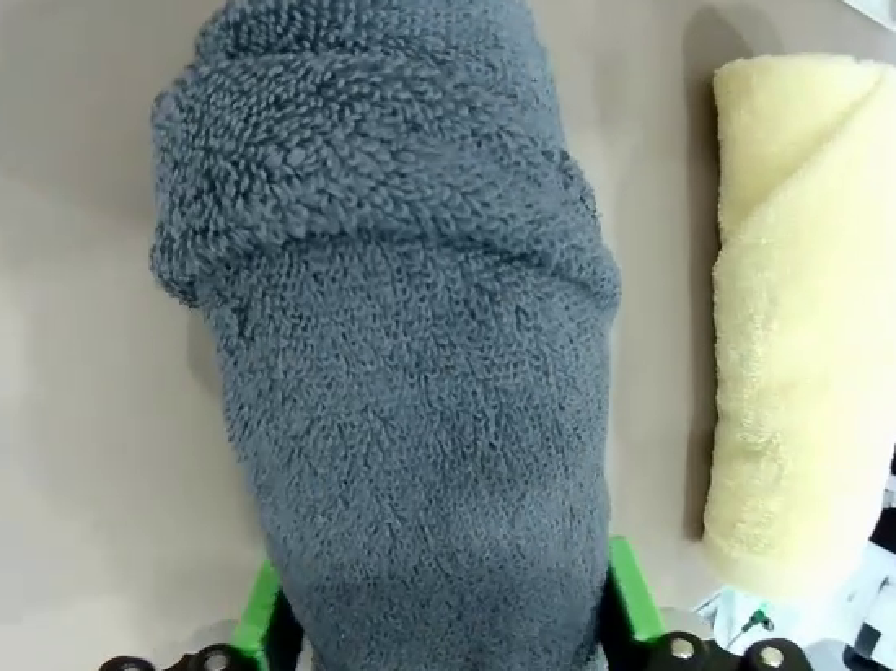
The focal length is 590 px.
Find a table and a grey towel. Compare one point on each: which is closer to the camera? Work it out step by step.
Table: pixel (33, 409), depth ≈ 11.6 cm
Grey towel: pixel (409, 360), depth ≈ 8.3 cm
Compare the depths: 8.3 < 11.6
Closer to the camera: grey towel
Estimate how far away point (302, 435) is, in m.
0.086
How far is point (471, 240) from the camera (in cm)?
7.9
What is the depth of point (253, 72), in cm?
7.1
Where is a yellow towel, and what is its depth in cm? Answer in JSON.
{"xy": [807, 311], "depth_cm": 16.7}
